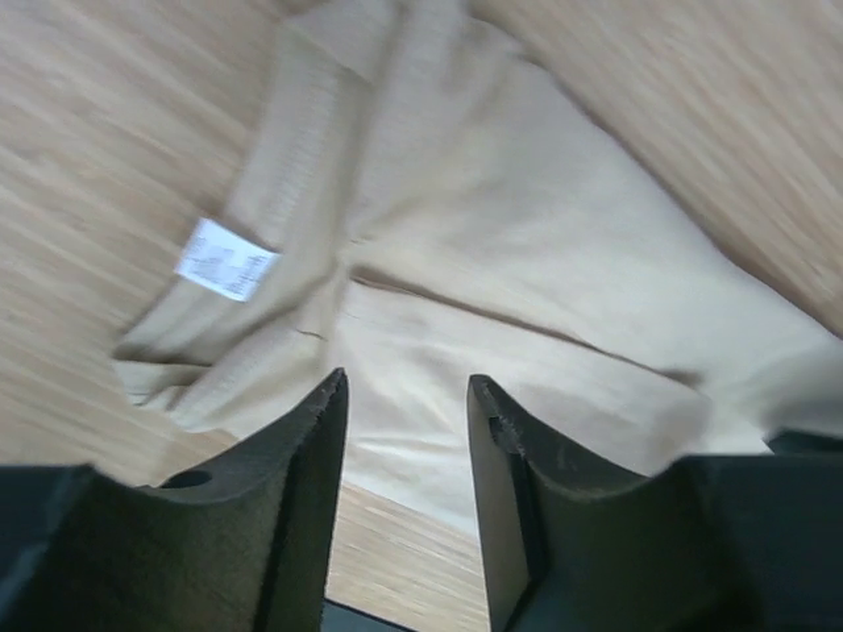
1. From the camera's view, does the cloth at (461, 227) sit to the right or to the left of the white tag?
right
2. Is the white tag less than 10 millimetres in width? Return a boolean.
false
